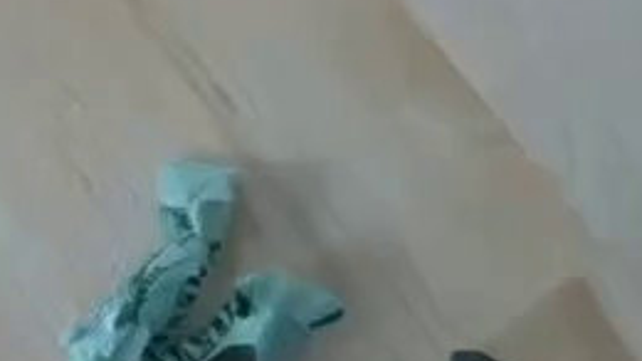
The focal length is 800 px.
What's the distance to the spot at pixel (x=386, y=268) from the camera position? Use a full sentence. Looking through the camera, the spot at pixel (x=386, y=268) is about 15.1 centimetres away.
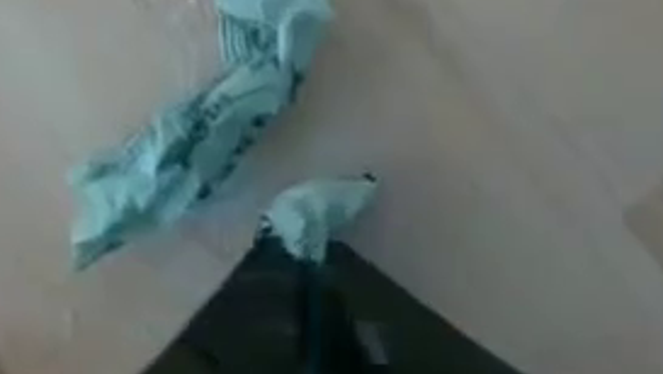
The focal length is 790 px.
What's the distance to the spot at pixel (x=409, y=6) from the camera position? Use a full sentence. Looking through the camera, the spot at pixel (x=409, y=6) is about 11.8 centimetres away.
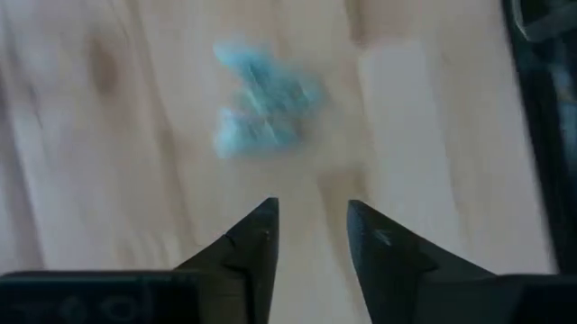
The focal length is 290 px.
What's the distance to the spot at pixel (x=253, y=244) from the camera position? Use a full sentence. Looking through the camera, the spot at pixel (x=253, y=244) is about 7.0 centimetres away.
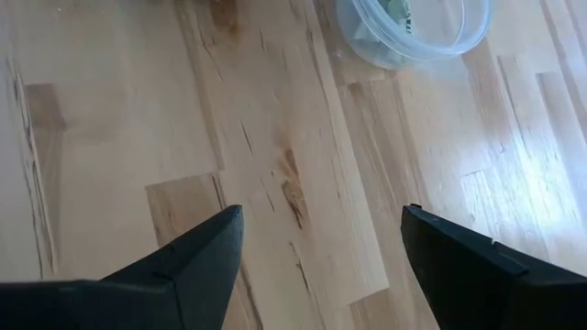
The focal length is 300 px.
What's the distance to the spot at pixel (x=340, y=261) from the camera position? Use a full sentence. Looking through the camera, the spot at pixel (x=340, y=261) is about 19.0 centimetres away.
